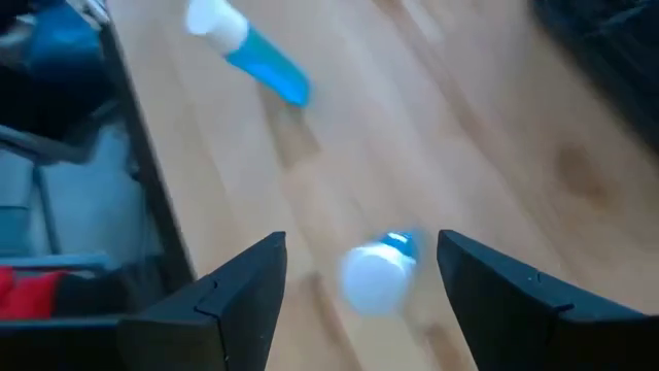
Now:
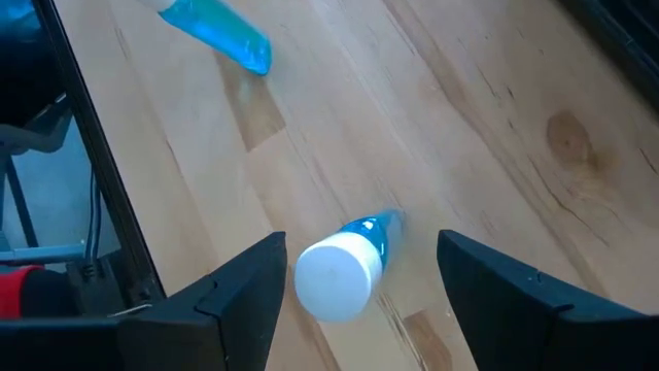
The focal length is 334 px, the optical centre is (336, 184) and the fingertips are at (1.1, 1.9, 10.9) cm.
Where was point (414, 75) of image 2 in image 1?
[435, 109]
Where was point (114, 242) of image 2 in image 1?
[160, 252]
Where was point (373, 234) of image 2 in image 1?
[400, 248]
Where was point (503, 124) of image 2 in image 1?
[513, 155]
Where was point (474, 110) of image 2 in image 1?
[488, 142]
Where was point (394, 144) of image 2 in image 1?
[416, 169]
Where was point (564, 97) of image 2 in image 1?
[567, 134]
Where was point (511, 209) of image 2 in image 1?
[522, 232]
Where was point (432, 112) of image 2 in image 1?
[451, 143]
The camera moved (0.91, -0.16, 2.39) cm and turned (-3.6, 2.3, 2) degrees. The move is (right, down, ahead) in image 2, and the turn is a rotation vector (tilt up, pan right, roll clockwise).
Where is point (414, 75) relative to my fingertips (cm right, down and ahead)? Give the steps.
In image 1: (435, 109)
Lens distortion: small
Corrected for the turn = (435, 109) rotated by (3.6, -2.3, -2) degrees = (419, 84)
Parallax in y = 84 - 75 = 9 px, too small to triangulate
Depth by eye ≈ 17.6 cm
Right of the camera = (x - centre x) · depth / focal length = (414 - 336) · 17.6 / 334 = 4.1 cm
Down from the camera = (y - centre y) · depth / focal length = (75 - 184) · 17.6 / 334 = -5.7 cm
Offset = (right, down, depth) - fingertips = (4.1, -5.7, 17.6) - (1.1, 1.9, 10.9) = (3.0, -7.6, 6.7) cm
Between the fingers? no
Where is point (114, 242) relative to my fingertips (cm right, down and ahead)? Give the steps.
In image 1: (160, 252)
Lens distortion: small
Corrected for the turn = (160, 252) rotated by (3.6, -2.3, -2) degrees = (147, 238)
Parallax in x = 147 - 114 = 33 px
Pixels from centre = 147 - 336 = -189 px
Depth = (focal length · move right - pixels from centre · move ahead) / parallax = (334 · 0.91 - (-189) · 2.39) / 33 = (303.94 - (-451.71)) / 33 = 755.65 / 33 = 22.9 cm
Right of the camera ≈ -15.4 cm
Down from the camera ≈ 4.0 cm
Offset = (right, down, depth) - fingertips = (-15.4, 4.0, 22.9) - (1.1, 1.9, 10.9) = (-16.5, 2.1, 12.0) cm
Between the fingers? no
